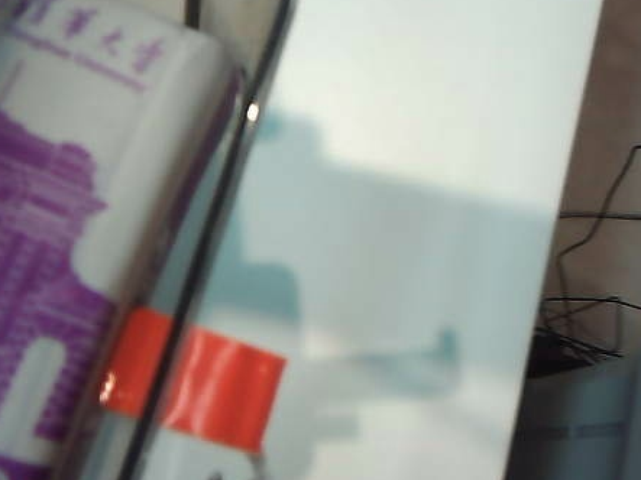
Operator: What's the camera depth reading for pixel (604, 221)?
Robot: Approximately 112.4 centimetres.
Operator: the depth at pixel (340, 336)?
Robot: Approximately 21.8 centimetres.
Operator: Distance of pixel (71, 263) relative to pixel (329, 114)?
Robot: Approximately 16.1 centimetres.
